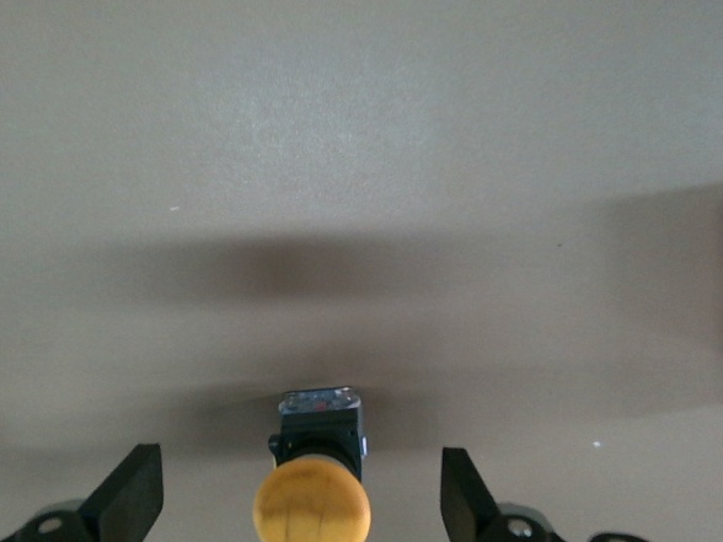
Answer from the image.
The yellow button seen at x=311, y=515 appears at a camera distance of 6 inches.
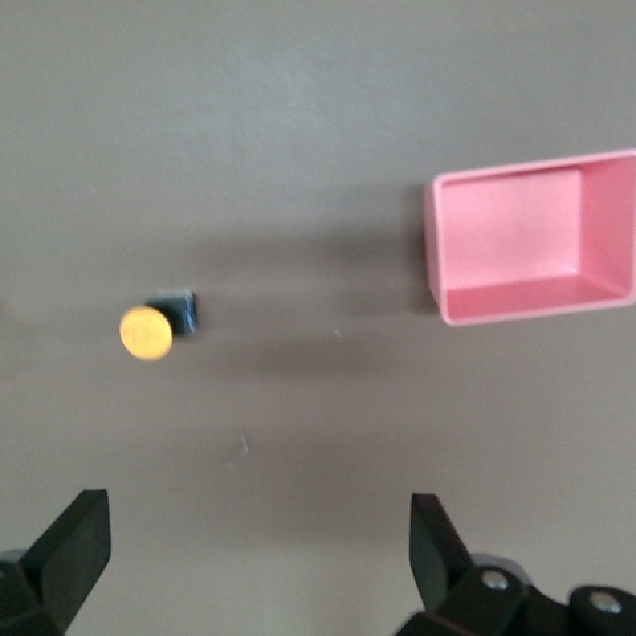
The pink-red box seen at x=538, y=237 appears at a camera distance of 17 inches.
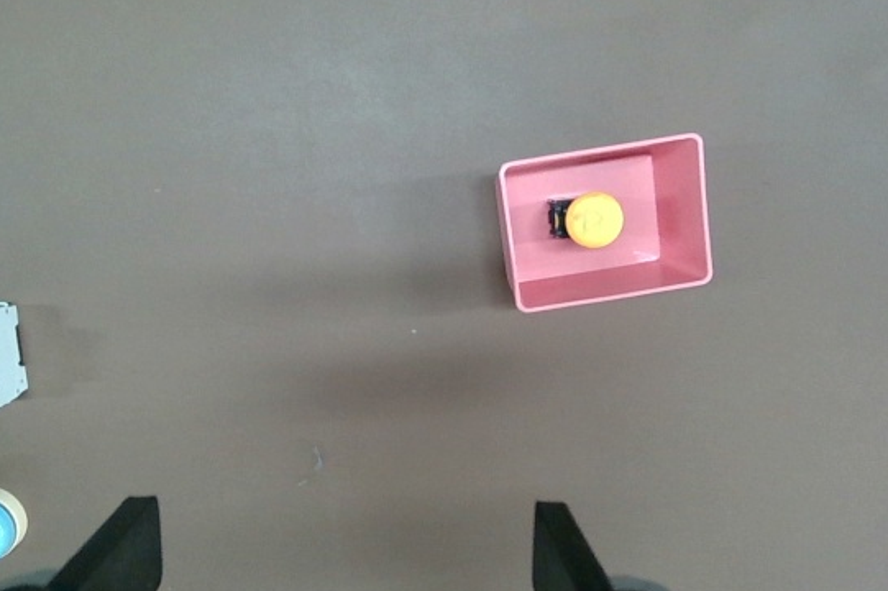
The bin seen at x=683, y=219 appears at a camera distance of 19 inches.
